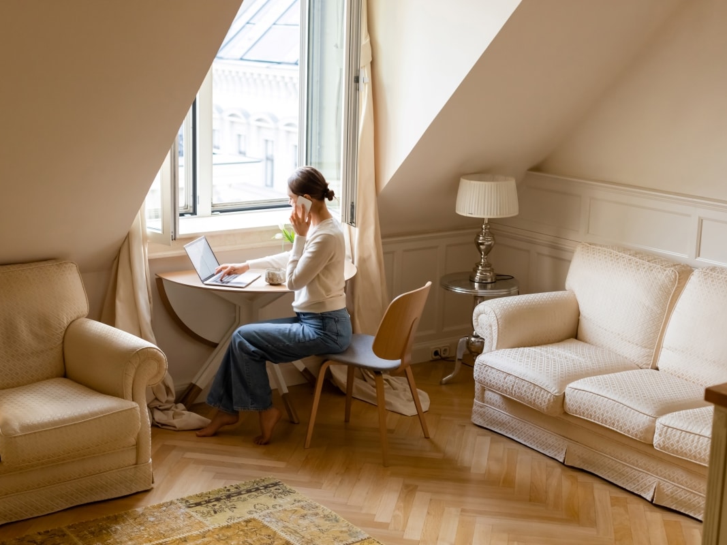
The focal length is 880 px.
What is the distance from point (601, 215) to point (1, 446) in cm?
316

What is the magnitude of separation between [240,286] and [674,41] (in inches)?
93.1

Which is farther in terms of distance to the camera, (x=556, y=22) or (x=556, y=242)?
(x=556, y=242)

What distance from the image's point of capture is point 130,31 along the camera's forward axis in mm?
2874

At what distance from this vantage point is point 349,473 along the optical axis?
370 cm

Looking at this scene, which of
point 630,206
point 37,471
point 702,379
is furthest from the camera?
point 630,206

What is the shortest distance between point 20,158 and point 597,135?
2.96 m

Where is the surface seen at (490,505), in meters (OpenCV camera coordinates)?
(0.50, 0.92, 3.47)

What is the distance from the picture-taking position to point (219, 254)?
4391 millimetres

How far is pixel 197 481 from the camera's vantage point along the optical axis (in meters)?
3.57

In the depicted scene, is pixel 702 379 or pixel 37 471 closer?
pixel 37 471

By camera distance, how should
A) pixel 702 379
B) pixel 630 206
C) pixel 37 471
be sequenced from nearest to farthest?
pixel 37 471
pixel 702 379
pixel 630 206

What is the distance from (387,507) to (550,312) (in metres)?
1.44

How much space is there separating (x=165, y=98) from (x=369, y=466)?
5.73 feet

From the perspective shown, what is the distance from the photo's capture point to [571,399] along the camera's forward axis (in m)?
3.77

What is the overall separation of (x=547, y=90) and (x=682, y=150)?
0.72m

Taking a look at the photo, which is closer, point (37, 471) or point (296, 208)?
point (37, 471)

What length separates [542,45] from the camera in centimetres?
400

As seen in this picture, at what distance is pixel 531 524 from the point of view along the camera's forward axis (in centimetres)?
333

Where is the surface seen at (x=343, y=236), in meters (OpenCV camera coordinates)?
(-0.09, -0.16, 3.87)

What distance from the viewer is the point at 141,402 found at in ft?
11.3

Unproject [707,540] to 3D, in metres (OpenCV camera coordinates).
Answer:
(0.82, 0.64, 2.11)

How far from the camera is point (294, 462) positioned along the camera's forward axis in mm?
3781
